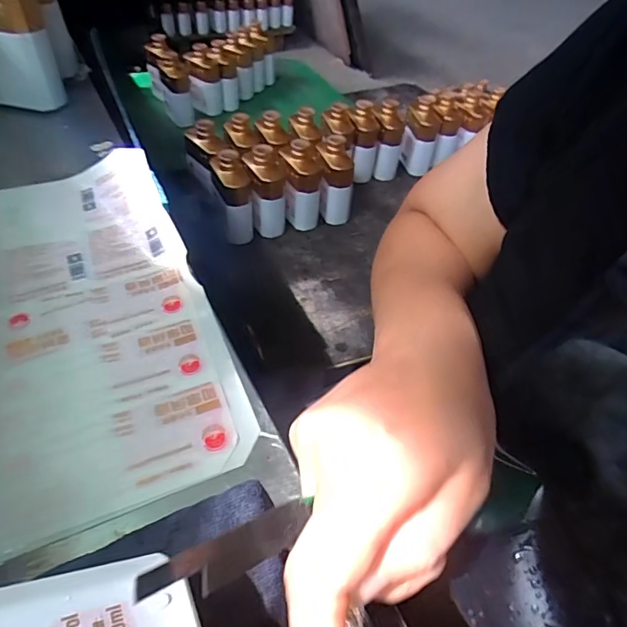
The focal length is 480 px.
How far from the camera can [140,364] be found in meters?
0.379

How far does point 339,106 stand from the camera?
3.523 feet

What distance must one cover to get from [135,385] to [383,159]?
932 millimetres

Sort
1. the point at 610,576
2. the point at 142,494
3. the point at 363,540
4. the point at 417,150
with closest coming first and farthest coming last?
the point at 363,540 → the point at 610,576 → the point at 142,494 → the point at 417,150

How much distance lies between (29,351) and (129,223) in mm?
160

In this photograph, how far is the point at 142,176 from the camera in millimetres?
501

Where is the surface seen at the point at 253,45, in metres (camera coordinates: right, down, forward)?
(-0.185, -0.825, 1.488)

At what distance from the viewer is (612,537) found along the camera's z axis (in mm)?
180

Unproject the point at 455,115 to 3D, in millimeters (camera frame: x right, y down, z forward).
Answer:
(335, -468, 1142)

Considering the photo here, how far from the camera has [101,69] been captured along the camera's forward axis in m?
0.717

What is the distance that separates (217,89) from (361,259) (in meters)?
0.778

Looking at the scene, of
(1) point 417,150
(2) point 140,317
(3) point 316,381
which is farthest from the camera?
(1) point 417,150

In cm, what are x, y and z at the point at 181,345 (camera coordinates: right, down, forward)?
(-10.6, 2.6, 39.0)

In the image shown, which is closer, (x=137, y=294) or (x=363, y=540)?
(x=363, y=540)

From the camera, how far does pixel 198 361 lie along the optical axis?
0.380m

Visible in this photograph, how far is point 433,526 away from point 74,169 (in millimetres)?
606

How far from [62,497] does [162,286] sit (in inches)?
7.52

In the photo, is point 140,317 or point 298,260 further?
point 298,260

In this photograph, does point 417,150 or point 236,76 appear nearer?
point 417,150

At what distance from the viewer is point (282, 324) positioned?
843 mm

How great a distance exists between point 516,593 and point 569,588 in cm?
2.8

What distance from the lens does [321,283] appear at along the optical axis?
92.2cm

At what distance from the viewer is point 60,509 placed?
0.990 feet
